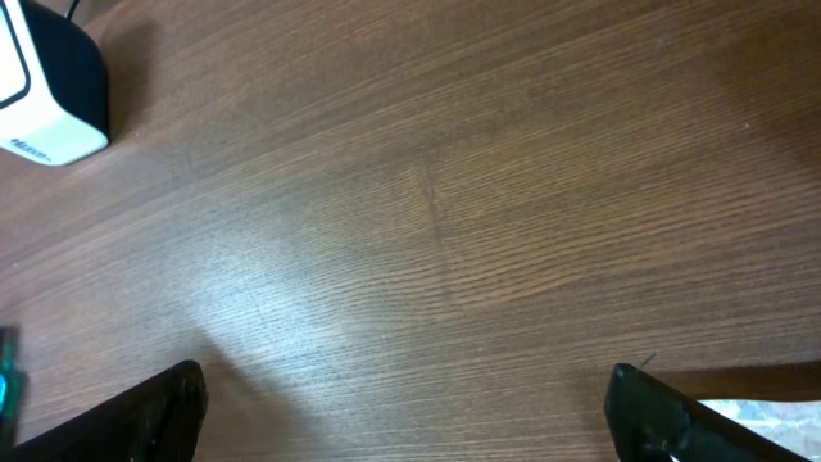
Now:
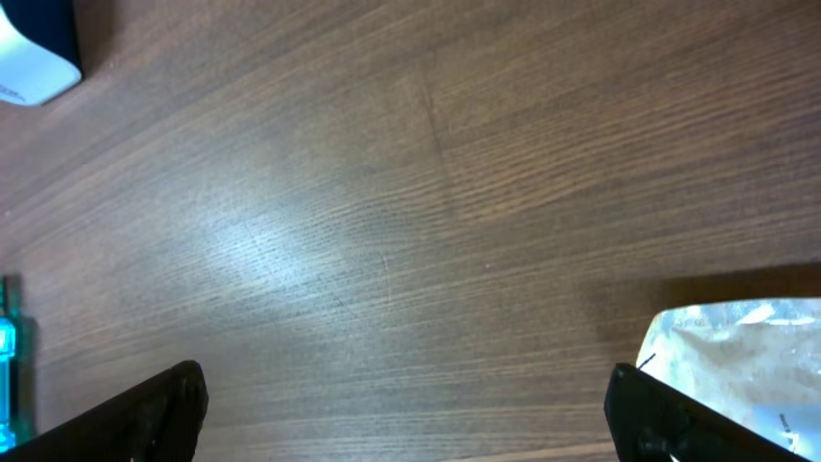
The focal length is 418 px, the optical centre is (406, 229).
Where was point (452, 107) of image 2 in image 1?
[451, 199]
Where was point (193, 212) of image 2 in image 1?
[200, 277]
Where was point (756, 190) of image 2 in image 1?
[722, 295]
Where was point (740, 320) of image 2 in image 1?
hidden
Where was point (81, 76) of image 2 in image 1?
[108, 142]
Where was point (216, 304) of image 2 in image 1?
[215, 370]
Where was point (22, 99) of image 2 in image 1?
[48, 160]
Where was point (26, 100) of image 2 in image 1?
[52, 161]
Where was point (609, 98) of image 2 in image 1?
[592, 202]
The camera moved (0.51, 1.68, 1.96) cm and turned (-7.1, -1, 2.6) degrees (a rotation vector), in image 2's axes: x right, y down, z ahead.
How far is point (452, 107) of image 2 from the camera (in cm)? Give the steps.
In image 1: (451, 199)
Lens distortion: small
With the camera's turn undone = (451, 199) rotated by (7.1, 1, -2.6) degrees = (457, 144)
Parallax in y = 144 - 107 = 37 px
Pixels from centre = 144 - 229 = -85 px
Depth = (focal length * move down - pixels from centre * move ahead) / parallax = (418 * 1.68 - (-85) * 1.96) / 37 = (702.24 - (-166.6)) / 37 = 868.84 / 37 = 23.5 cm
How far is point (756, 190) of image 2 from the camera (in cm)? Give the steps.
In image 1: (722, 295)
Lens distortion: small
With the camera's turn undone = (722, 295) rotated by (7.1, 1, -2.6) degrees = (732, 229)
Parallax in y = 229 - 190 = 39 px
Pixels from centre = 229 - 229 = 0 px
Depth = (focal length * move down - pixels from centre * move ahead) / parallax = (418 * 1.68 - 0 * 1.96) / 39 = (702.24 - 0) / 39 = 702.24 / 39 = 18.0 cm
